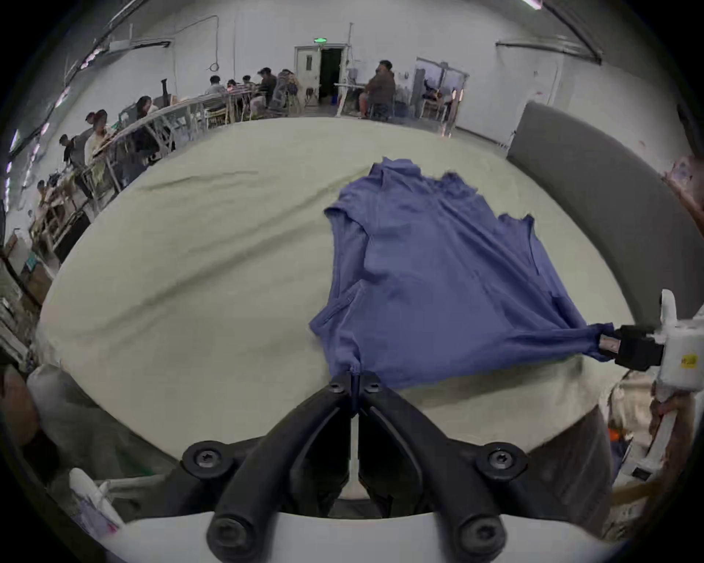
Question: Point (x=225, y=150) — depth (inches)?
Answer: 21.5 inches

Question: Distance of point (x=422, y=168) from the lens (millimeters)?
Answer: 513 millimeters

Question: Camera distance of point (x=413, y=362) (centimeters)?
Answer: 16.8 centimeters

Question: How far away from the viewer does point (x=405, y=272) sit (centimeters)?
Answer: 24.6 centimeters

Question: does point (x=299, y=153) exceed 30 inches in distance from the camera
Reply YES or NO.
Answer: NO

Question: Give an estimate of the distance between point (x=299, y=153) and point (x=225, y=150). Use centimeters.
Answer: 31.0 centimeters

